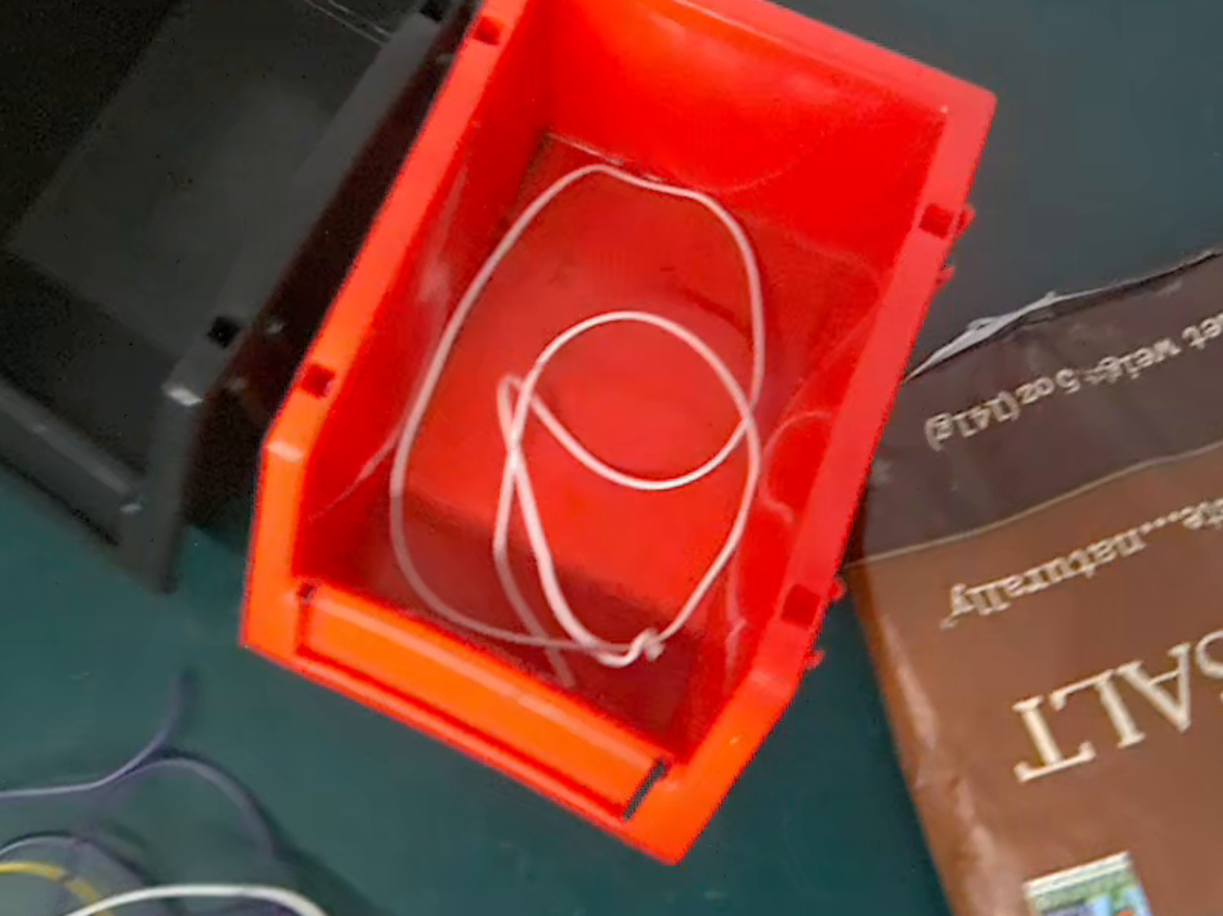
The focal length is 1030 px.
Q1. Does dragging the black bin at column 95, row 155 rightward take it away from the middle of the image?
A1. no

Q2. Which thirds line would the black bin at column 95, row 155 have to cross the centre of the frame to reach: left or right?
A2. right

